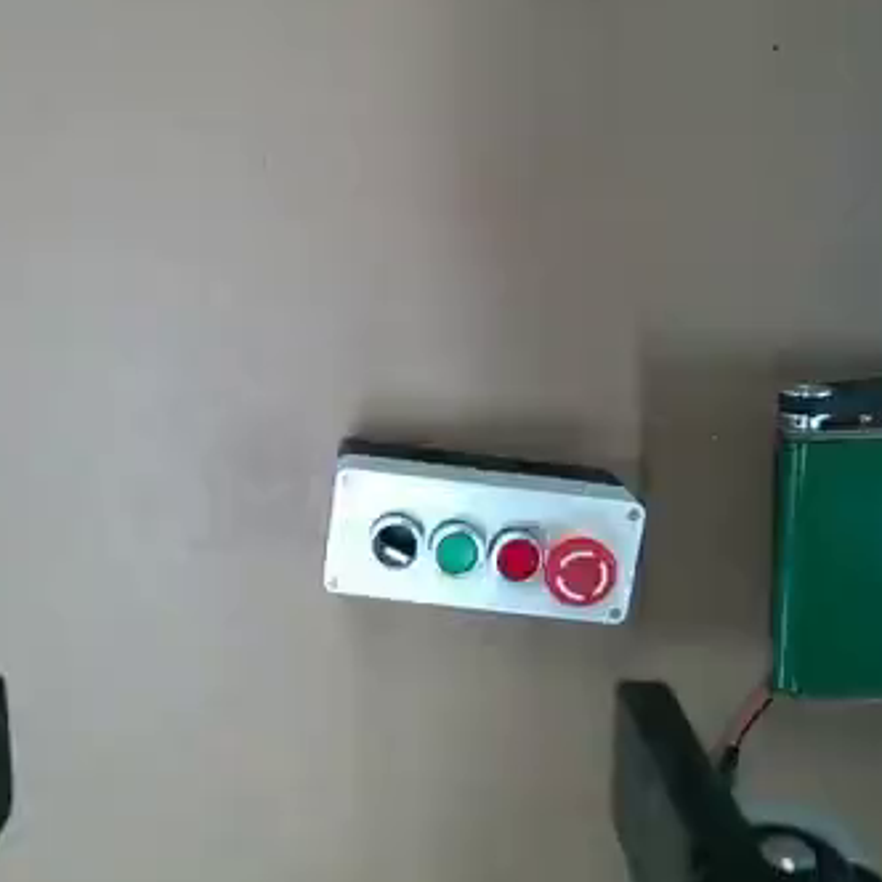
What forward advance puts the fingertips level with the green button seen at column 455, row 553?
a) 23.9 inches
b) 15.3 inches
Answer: b)
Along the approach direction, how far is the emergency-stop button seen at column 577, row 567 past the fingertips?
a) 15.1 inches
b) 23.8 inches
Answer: a)
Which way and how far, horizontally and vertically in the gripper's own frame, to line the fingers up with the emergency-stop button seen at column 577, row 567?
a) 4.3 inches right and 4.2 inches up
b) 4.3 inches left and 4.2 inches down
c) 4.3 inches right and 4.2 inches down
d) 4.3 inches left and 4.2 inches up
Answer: c)
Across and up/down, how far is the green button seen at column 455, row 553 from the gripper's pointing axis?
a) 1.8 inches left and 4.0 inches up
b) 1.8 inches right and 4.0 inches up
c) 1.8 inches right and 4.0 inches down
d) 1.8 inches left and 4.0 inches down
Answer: c)
